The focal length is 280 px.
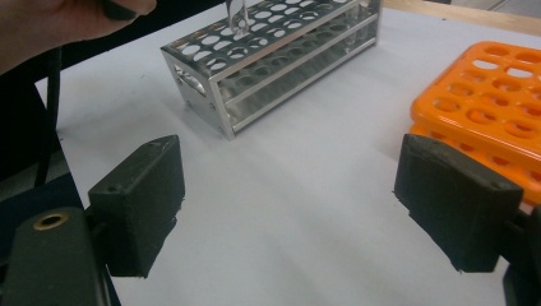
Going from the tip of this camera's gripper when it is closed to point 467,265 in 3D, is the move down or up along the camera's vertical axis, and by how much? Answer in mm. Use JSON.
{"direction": "down", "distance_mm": 23}

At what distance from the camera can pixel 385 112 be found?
0.275m

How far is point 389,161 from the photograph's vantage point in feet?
0.767

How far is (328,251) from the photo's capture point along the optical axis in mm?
189

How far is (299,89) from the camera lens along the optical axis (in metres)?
0.323

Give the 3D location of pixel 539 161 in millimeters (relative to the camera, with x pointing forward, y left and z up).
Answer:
(161, -157, -5)

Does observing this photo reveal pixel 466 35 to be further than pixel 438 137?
Yes

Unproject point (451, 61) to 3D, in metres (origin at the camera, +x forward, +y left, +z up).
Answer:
(0.317, -0.208, 0.105)

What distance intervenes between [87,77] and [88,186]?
0.254m

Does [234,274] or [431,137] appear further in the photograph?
[431,137]

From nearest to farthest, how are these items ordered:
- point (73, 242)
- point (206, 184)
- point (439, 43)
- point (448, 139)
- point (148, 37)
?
point (73, 242) < point (448, 139) < point (206, 184) < point (439, 43) < point (148, 37)

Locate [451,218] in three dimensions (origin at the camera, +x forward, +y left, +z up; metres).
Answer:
(0.077, -0.050, -0.018)

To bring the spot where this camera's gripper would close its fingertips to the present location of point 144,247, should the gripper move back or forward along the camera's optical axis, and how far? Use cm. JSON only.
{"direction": "back", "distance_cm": 3.9}

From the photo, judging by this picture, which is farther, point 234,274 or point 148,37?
point 148,37

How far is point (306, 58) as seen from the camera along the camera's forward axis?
29.3 cm

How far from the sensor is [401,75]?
0.313 metres

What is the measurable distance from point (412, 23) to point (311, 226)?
35.0 cm

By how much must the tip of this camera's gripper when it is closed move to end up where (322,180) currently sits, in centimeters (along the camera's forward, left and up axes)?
(11.9, -3.5, -1.6)

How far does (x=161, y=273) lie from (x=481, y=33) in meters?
0.444

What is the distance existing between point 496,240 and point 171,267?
0.631ft

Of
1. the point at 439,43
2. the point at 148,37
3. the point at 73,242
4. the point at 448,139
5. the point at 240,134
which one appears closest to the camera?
the point at 73,242

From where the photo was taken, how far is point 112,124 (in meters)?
0.337

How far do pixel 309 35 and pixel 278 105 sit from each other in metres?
0.081

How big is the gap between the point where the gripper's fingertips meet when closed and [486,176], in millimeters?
63

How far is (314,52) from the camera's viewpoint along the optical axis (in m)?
0.297

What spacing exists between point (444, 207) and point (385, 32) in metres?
0.375

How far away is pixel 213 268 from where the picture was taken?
0.194 m
